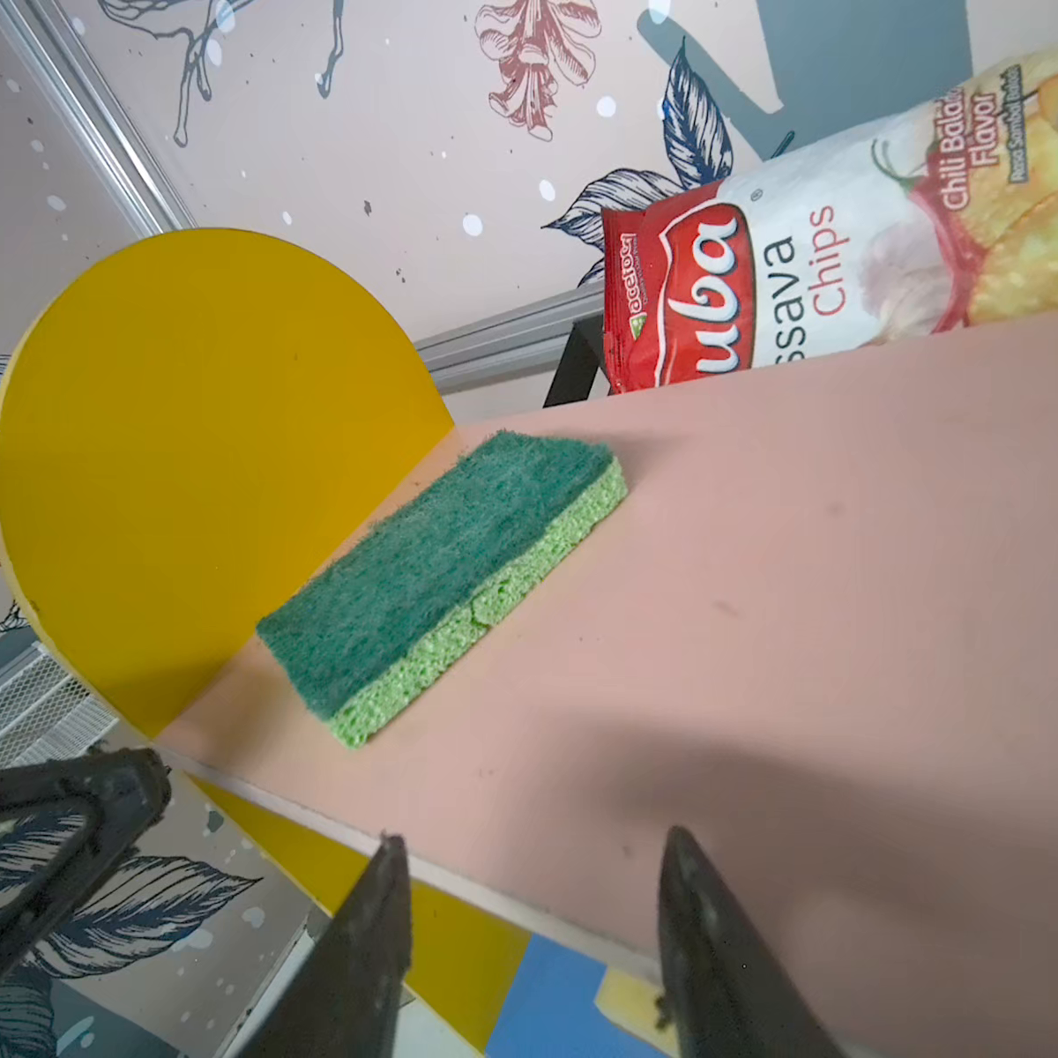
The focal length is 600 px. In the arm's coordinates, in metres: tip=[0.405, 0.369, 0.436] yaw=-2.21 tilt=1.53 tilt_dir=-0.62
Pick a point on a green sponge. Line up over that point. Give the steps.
Green sponge: at (391, 614)
Where the gripper would land: (573, 928)
Offset right in the image ≈ -0.046 m
Offset up in the image ≈ 0.082 m
Image right, in the arm's axes = (cos(yaw), sin(yaw)) = (cos(-2.21), sin(-2.21)) = (-0.597, -0.803)
Image up, in the arm's axes = (-sin(yaw), cos(yaw)) = (0.803, -0.597)
Move = offset right × image right + offset up × image up = -0.046 × (-0.597, -0.803) + 0.082 × (0.803, -0.597) = (0.093, -0.012) m
New position = tip + move = (0.405, 0.369) + (0.093, -0.012) = (0.498, 0.357) m
Length of the move = √(0.093² + (-0.012)²) = 0.094 m
Lined up before the move (within 0.02 m)? 0.094 ≥ 0.02, so no
